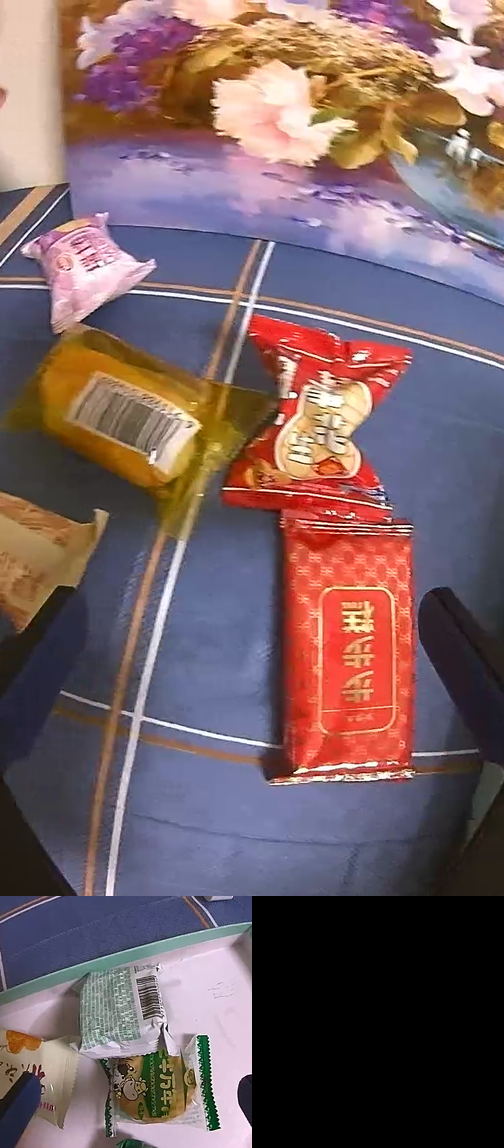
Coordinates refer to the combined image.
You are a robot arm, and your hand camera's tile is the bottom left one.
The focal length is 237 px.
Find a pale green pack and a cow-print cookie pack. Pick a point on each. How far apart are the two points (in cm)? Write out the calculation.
Pale green pack: at (121, 1014), depth ≈ 13.9 cm
Cow-print cookie pack: at (156, 1087), depth ≈ 13.9 cm
Gap across the image ≈ 5.0 cm
Depth gap = 13.9 - 13.9 = 0.0 cm
Distance = √(gap across the image² + depth gap²) = √(5.0² + 0.0²) = 5.0 cm
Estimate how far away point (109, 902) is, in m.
0.221
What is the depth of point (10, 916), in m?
0.217
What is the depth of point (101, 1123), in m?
0.151
